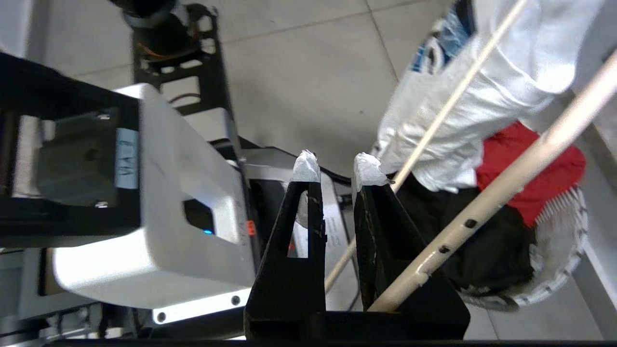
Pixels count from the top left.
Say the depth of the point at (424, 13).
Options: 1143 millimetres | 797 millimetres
1143 millimetres
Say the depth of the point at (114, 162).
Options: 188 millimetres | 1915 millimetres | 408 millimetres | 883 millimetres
188 millimetres
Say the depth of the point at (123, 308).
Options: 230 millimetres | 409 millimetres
409 millimetres
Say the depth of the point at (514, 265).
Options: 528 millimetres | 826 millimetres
528 millimetres
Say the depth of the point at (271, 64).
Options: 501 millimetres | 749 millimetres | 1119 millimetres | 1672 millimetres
1119 millimetres
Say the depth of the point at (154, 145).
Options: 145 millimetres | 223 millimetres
223 millimetres
